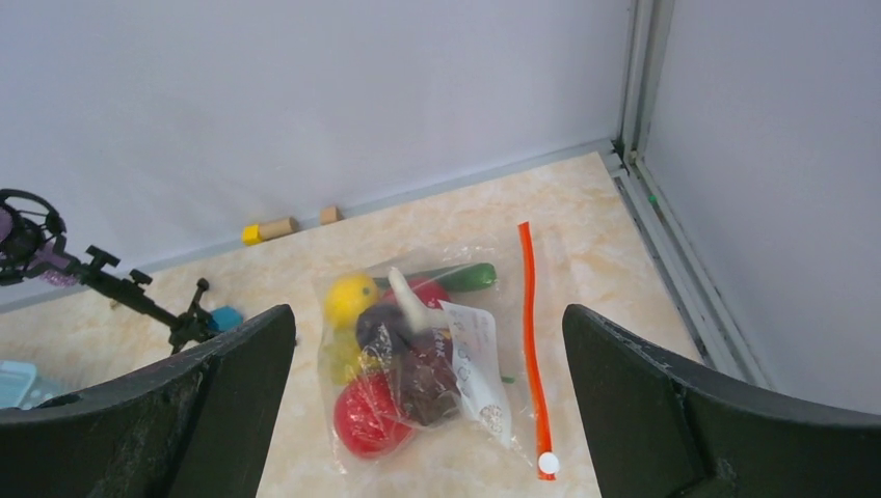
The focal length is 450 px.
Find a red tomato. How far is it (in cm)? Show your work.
Location: (371, 433)
Edge pixels: (350, 384), (386, 454)
Size in pixels = √((386 - 350)² + (454 - 384)²) = 79 px
True size ≈ 7.2 cm
Depth = focal length × true size / size in pixels = 450 × 7.2 / 79 = 41.0 cm
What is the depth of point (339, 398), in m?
0.432
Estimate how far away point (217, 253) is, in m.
0.677
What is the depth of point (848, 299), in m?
0.299
